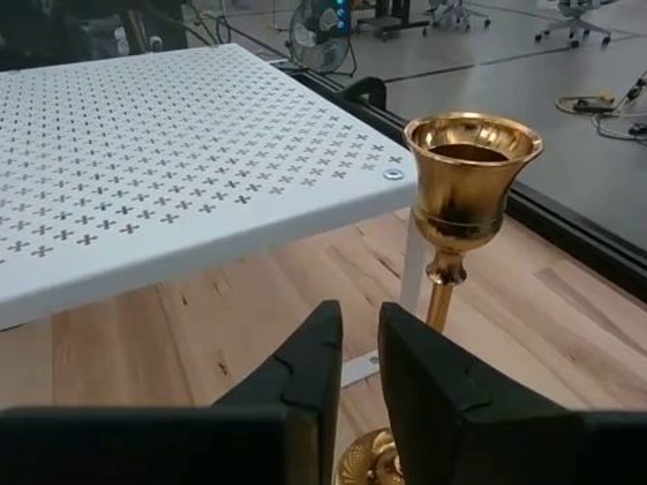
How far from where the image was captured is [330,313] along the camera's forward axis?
3.69 inches

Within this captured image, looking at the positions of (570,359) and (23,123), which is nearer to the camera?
(23,123)

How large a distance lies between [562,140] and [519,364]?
2.84 metres

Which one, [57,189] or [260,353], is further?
[260,353]

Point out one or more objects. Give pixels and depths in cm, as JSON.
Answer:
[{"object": "brass holder", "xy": [460, 202], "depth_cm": 10.4}, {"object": "tray", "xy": [143, 148], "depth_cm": 23.0}]

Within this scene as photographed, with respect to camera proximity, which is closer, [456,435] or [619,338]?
[456,435]

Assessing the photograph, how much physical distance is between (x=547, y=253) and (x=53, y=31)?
654 mm

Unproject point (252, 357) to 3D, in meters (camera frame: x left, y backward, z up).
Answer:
(0.047, -0.286, -0.076)

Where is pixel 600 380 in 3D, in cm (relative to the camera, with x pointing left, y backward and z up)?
(-17.2, -27.0, -8.6)

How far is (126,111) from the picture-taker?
0.901ft

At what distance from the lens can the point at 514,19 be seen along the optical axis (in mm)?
4743

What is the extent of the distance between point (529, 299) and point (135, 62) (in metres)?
0.37

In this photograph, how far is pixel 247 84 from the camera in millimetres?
311

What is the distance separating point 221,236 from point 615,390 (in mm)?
255

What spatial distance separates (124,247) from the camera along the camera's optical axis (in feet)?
0.53

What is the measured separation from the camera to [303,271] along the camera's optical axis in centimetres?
35.7

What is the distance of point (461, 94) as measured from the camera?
10.826ft

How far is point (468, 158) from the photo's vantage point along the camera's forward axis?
0.11 meters
